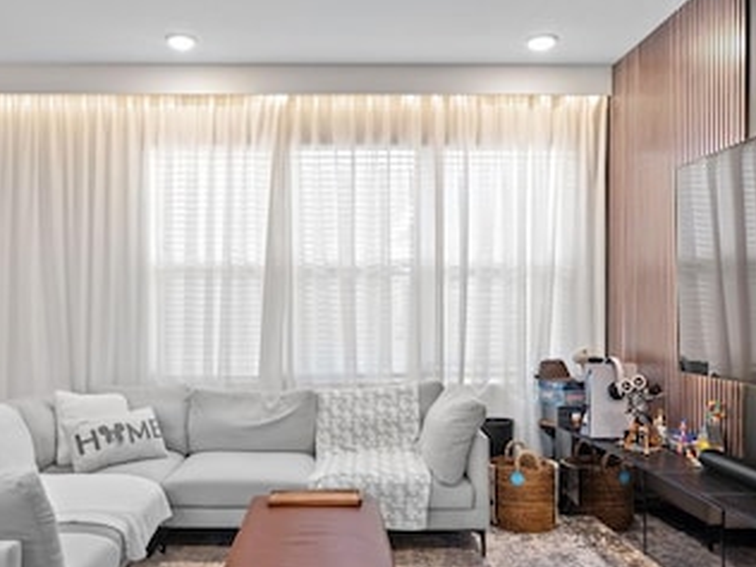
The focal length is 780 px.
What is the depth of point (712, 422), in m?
3.47
